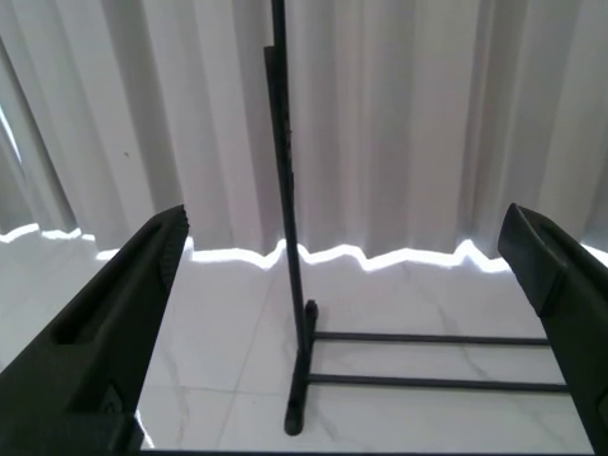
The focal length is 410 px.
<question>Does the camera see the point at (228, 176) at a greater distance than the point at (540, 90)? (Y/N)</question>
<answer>Y</answer>
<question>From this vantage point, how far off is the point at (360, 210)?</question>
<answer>The camera is 1.26 m from the point at (360, 210).</answer>
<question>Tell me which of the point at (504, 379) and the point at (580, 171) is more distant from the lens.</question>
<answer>the point at (580, 171)</answer>
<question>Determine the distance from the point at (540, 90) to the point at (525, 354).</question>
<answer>They're about 0.67 m apart.</answer>
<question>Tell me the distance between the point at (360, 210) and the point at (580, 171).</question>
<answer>Straight line: 0.62 m.</answer>
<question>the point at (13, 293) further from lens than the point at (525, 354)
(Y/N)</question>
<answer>Y</answer>
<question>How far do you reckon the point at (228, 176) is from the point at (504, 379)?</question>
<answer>The distance is about 0.92 m.</answer>
